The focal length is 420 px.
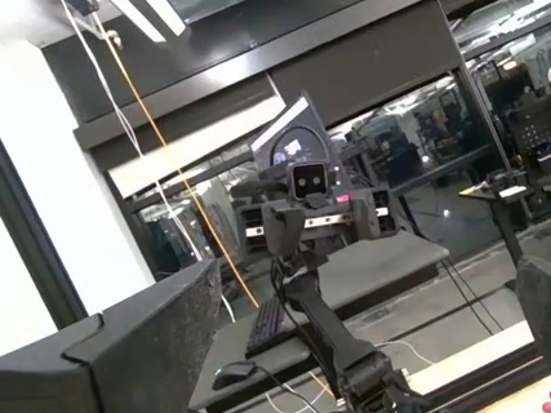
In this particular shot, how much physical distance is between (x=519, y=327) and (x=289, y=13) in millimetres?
3323

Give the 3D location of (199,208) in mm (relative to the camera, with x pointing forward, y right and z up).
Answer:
(3748, -642, -15)

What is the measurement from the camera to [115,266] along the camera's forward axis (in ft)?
11.526

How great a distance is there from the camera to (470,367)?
733 millimetres

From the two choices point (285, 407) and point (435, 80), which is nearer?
point (285, 407)

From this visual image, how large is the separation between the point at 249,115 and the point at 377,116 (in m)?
1.114

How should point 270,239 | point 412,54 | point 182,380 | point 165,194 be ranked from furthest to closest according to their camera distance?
1. point 165,194
2. point 412,54
3. point 270,239
4. point 182,380

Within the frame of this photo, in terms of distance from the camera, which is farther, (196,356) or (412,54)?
(412,54)

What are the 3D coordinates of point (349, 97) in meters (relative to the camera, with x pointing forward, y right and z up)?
(3.517, 0.635, 0.937)

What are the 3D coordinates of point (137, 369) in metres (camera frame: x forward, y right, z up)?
(0.073, -0.022, -0.027)

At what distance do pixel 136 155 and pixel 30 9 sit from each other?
4.092 feet

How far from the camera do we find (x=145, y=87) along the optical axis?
3675 millimetres

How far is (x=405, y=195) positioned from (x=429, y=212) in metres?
0.261

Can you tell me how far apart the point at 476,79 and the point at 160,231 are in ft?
10.241

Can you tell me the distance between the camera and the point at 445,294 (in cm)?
324.3

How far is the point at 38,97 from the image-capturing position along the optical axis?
3571 millimetres

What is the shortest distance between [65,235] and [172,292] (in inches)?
139.82

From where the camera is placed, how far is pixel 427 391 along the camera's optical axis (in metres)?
0.728

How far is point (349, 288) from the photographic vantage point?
1.112 meters

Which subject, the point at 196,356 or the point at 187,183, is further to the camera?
the point at 187,183

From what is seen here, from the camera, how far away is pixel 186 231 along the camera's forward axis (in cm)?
380.3

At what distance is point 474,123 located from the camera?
348.0 cm

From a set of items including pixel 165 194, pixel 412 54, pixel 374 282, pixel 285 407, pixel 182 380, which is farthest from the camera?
pixel 165 194
